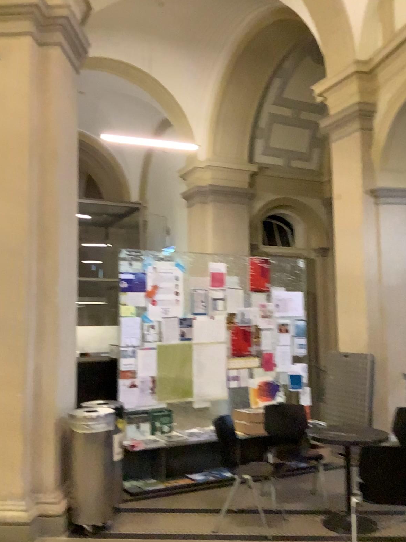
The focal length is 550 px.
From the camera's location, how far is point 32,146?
176 inches

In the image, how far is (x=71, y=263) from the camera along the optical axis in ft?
16.1

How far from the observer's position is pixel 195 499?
191 inches

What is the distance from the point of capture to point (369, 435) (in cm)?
426

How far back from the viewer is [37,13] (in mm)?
4574

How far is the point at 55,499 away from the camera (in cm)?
438

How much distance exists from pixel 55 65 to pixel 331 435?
12.5 ft

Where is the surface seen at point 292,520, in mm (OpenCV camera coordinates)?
(700, 1965, 4360)

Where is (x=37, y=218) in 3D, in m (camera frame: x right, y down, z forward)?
(-1.35, -0.42, 4.48)

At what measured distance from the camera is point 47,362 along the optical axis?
447 centimetres

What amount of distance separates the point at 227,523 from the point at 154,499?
0.79 metres

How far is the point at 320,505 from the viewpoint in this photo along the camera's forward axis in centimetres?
463

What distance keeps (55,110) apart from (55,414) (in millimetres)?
2566

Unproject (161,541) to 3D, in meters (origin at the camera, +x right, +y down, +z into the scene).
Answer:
(-0.30, 1.99, 4.06)

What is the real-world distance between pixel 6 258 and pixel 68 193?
874mm

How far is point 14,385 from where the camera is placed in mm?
4241
